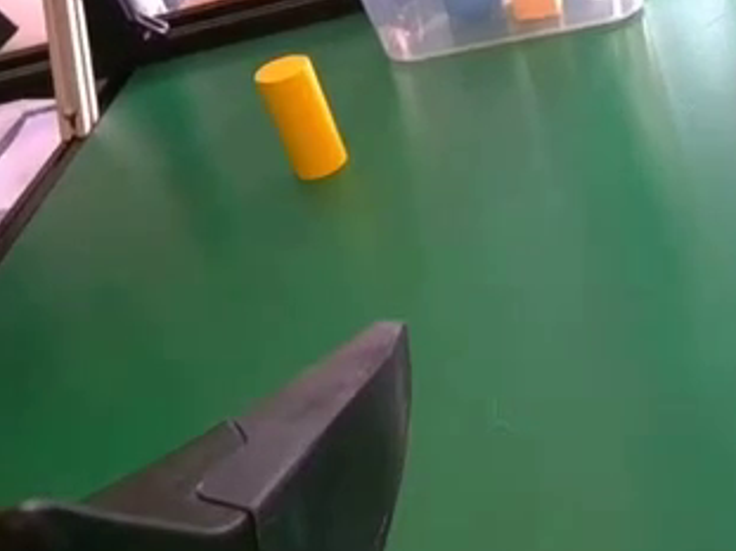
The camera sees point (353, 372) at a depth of 9 cm.
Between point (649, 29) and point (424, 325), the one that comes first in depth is point (424, 325).
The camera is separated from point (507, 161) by 40 cm.
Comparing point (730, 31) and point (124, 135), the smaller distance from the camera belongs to point (730, 31).
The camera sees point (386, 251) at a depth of 37 cm.
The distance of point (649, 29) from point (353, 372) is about 45 cm.
